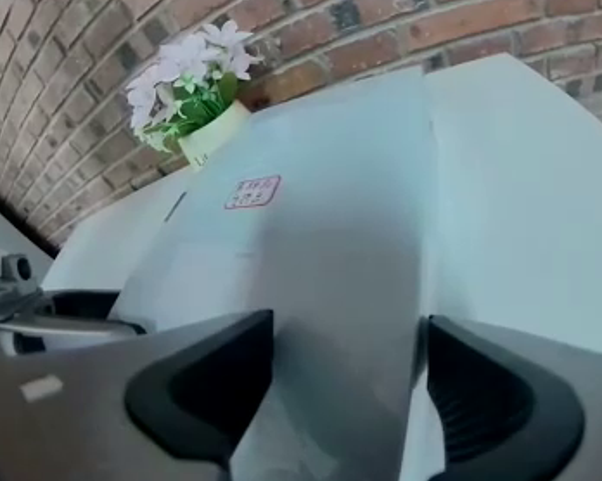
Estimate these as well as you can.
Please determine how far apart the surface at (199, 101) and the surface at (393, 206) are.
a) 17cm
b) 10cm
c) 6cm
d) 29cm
d) 29cm
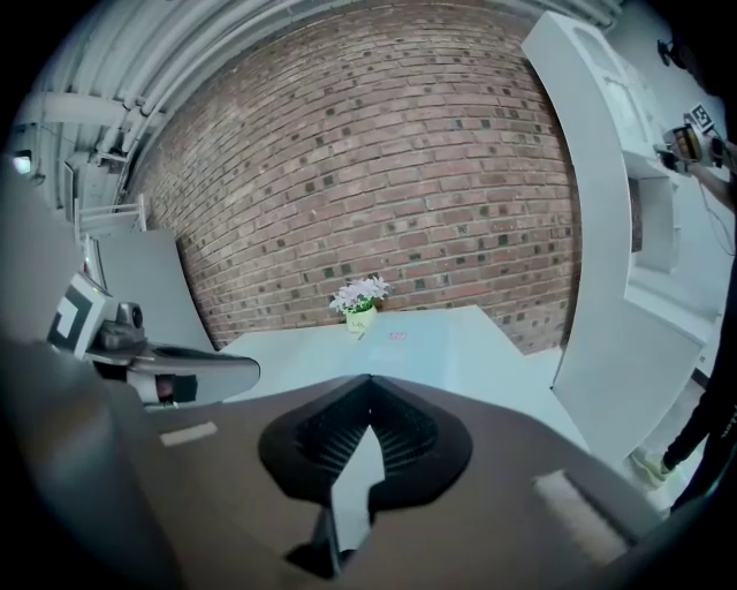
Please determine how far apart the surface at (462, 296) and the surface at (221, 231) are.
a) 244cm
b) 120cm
b) 120cm
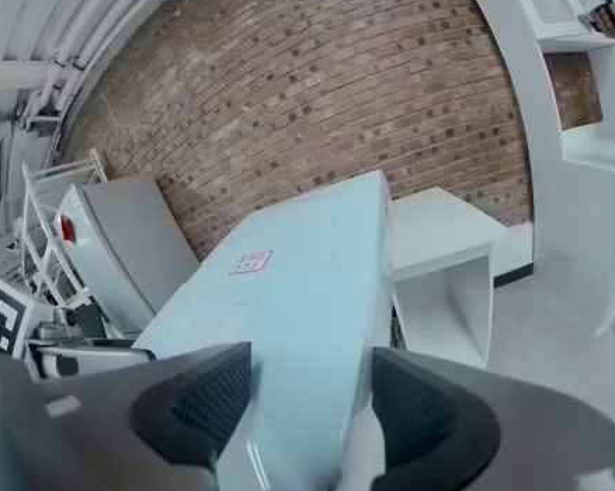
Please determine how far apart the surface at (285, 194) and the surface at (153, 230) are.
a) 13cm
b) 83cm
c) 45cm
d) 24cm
b) 83cm
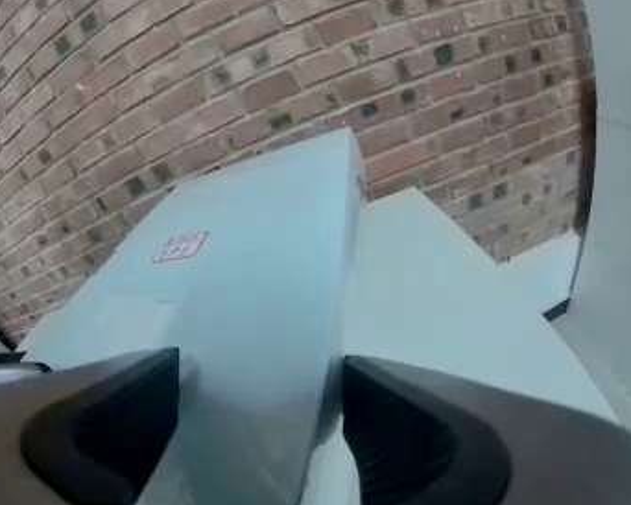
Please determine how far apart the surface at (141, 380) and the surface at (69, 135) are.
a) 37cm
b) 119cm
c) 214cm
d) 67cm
d) 67cm
